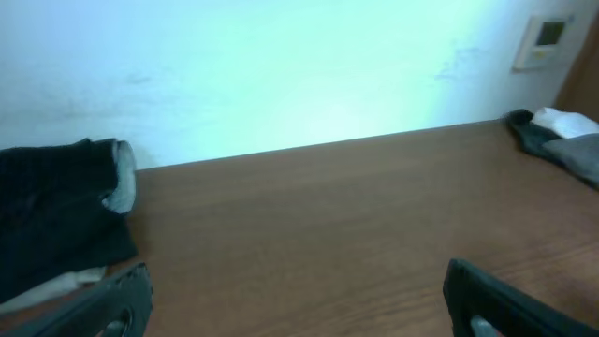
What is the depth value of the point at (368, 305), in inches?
Approximately 13.6 in.
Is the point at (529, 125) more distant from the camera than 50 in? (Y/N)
N
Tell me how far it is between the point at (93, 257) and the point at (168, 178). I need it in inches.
That's roughly 8.9 in.
